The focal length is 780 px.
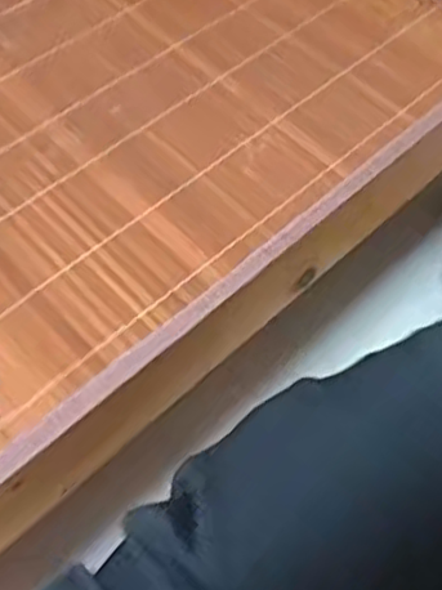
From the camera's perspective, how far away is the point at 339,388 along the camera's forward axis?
0.290 metres

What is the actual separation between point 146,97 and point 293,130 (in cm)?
11.8

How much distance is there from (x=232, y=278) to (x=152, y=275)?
5.2 cm

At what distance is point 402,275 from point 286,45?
0.446 metres

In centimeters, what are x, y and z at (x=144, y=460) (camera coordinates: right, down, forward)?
(-8.1, 18.1, 92.1)

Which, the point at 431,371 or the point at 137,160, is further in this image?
the point at 137,160

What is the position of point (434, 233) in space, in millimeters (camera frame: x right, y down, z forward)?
(277, -78, 981)

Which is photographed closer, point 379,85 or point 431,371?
point 431,371

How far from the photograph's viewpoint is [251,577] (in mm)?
263

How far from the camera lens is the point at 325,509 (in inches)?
10.95

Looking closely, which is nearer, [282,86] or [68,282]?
[68,282]

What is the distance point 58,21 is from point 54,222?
0.210m

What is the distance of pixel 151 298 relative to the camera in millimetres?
499

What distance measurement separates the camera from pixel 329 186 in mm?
534

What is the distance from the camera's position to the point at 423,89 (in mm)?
567

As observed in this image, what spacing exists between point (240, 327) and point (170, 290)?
11.3cm

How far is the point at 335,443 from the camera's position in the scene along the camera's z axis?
285 mm

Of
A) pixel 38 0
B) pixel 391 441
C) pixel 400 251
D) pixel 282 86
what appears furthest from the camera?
pixel 400 251

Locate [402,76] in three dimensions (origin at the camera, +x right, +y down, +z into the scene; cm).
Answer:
(14.0, -16.9, 57.4)

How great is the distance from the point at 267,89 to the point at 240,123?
0.040 meters

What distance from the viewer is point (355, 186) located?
1.743 feet

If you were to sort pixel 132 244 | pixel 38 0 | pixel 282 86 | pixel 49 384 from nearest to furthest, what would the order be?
1. pixel 49 384
2. pixel 132 244
3. pixel 282 86
4. pixel 38 0

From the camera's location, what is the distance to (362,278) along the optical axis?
3.226 ft
